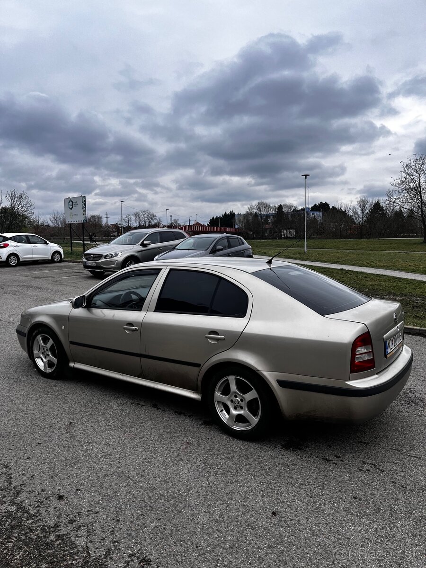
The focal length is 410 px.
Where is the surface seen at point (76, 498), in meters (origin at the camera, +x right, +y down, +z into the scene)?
(-0.86, 1.36, 2.58)

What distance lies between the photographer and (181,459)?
3033 mm

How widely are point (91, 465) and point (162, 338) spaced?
118 cm

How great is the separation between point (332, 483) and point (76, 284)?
11.4 meters

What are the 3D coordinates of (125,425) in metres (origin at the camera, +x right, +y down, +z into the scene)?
(-0.77, 1.25, 3.58)

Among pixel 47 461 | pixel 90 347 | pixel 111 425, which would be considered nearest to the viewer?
pixel 47 461

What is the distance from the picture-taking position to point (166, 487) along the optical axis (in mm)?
2695

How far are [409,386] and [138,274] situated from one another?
3183 mm

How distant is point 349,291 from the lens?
392 cm

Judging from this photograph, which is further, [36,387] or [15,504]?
[36,387]

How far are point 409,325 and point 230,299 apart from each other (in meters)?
4.90

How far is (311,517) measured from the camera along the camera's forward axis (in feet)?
7.91

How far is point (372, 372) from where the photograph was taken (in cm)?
297

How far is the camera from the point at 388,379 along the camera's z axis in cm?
302

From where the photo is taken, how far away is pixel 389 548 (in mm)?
2162

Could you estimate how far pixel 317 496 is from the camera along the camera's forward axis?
260 centimetres

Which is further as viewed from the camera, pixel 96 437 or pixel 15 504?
pixel 96 437

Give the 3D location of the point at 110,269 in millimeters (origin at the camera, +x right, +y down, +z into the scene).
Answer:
(-3530, -495, 13938)

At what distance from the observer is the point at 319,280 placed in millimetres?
3918

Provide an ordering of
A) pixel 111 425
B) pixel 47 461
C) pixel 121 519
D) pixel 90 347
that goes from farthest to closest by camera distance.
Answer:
pixel 90 347, pixel 111 425, pixel 47 461, pixel 121 519

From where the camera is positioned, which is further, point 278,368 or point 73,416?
point 73,416

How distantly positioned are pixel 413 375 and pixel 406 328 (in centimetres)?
218

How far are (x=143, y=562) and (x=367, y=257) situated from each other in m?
23.7
